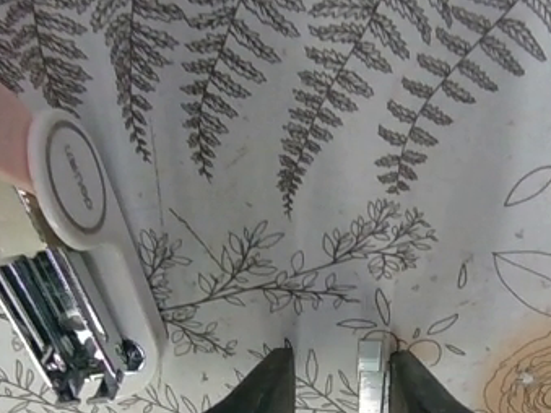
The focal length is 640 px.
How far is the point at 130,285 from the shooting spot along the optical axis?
13.7 cm

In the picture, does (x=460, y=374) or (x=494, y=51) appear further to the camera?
(x=460, y=374)

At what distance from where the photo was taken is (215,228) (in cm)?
13.8

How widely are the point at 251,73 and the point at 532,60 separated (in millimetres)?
53

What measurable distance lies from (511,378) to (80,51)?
0.118m

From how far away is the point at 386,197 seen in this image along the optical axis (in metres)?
0.132

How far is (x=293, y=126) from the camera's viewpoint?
0.129m

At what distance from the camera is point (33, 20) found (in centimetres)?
12.6

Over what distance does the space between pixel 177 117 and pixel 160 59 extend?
0.037 feet

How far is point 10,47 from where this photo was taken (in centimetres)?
12.9

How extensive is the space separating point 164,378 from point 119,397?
0.013 meters

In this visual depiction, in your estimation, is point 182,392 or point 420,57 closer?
point 420,57

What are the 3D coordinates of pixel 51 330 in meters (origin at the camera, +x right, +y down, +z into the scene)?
(-0.045, 0.025, 0.132)

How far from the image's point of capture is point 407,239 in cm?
13.5

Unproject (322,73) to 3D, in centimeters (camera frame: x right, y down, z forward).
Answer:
(0.9, -2.5, 12.5)

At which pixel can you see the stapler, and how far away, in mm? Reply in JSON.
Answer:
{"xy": [15, 200], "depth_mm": 117}

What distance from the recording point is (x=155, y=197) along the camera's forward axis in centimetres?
13.7

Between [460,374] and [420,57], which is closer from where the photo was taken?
[420,57]
